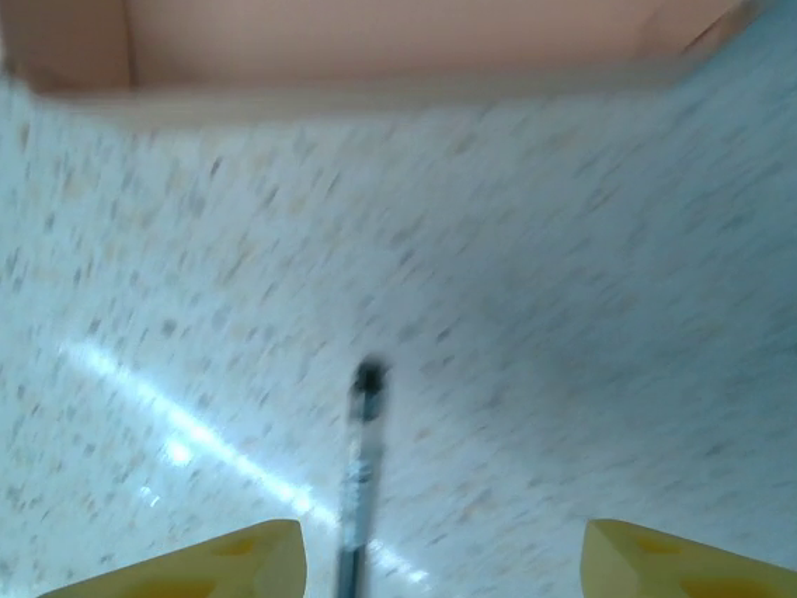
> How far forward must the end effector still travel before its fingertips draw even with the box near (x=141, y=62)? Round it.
approximately 0.10 meters
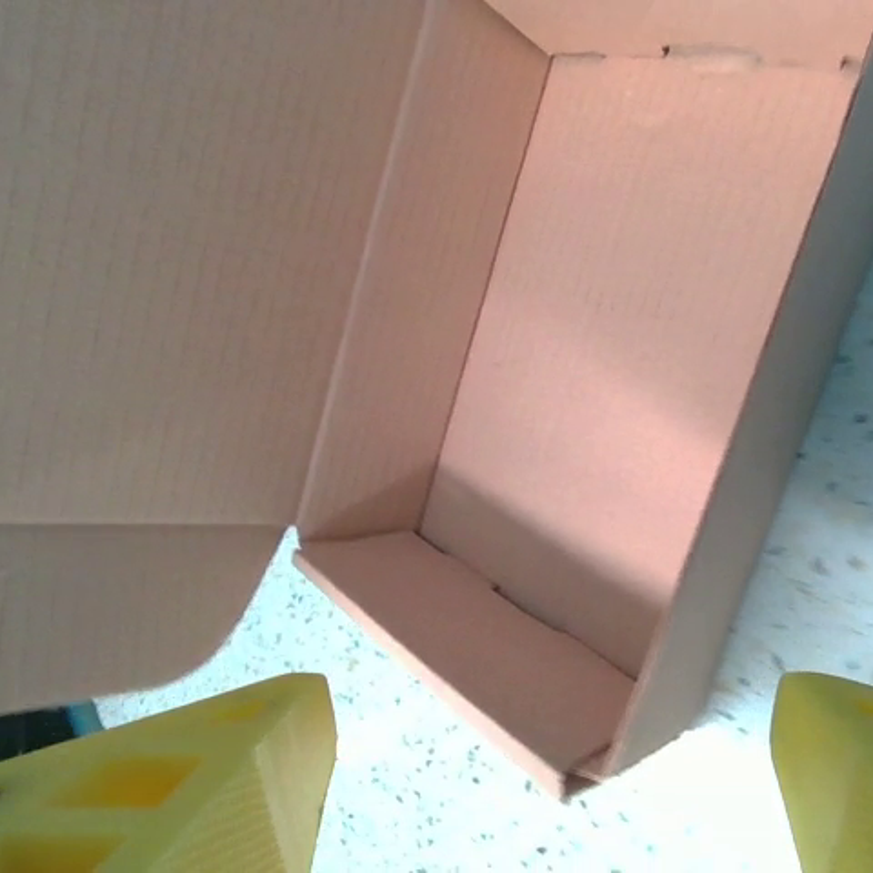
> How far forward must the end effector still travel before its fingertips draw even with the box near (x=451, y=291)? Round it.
approximately 0.12 meters
